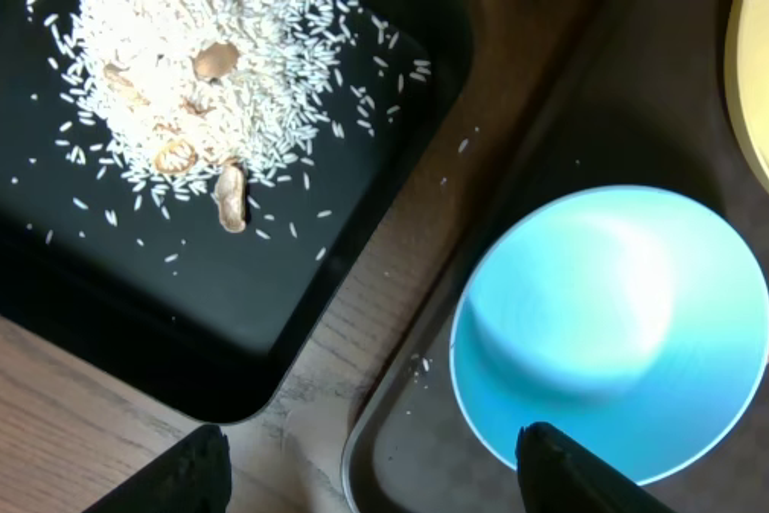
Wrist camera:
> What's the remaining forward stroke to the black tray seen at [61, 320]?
Around 103 millimetres.
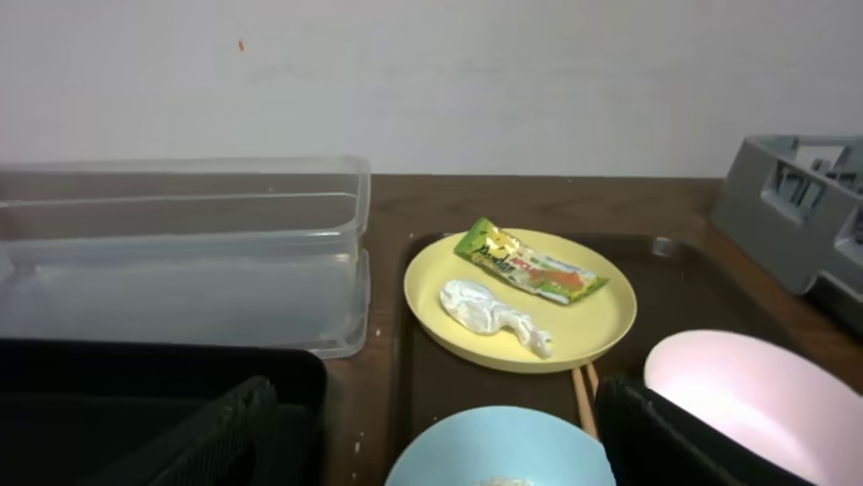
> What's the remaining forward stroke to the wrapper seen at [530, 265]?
Around 282 millimetres.
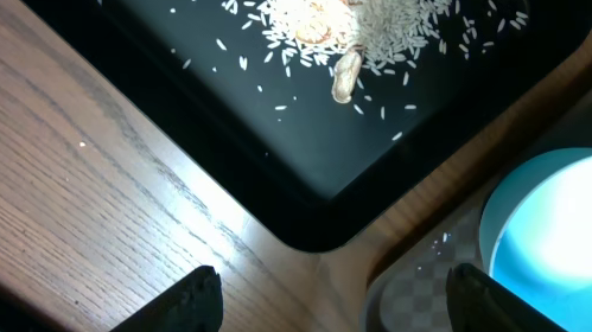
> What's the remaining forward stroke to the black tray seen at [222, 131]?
Around 128 millimetres.
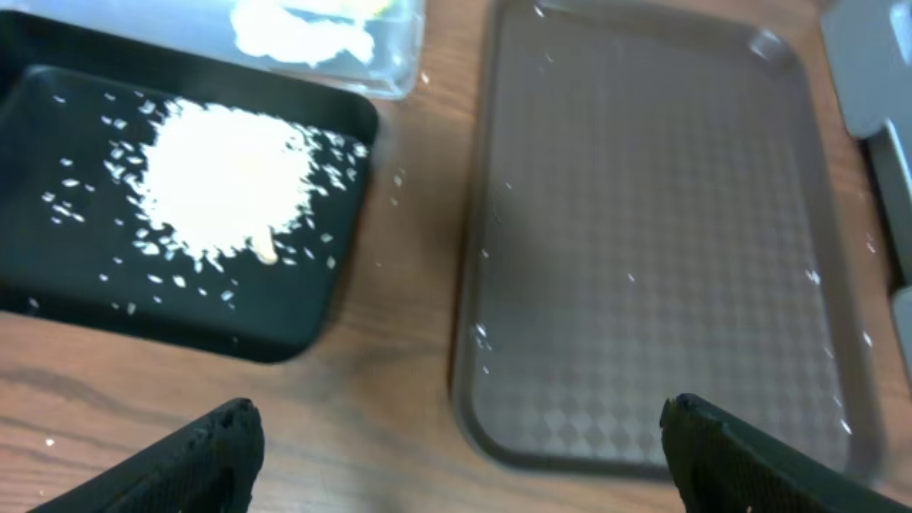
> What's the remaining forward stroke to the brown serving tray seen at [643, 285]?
Around 225 millimetres.
